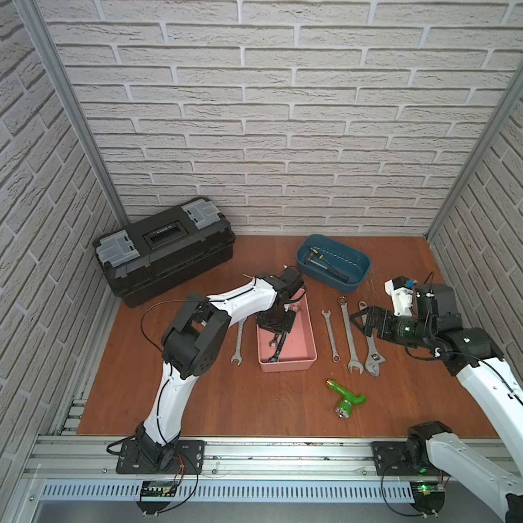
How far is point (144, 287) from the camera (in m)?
0.948
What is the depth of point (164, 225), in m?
1.007
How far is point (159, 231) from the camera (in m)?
0.991
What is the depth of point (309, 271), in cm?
103.3
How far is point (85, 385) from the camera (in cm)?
89.1
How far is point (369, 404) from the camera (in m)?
0.842
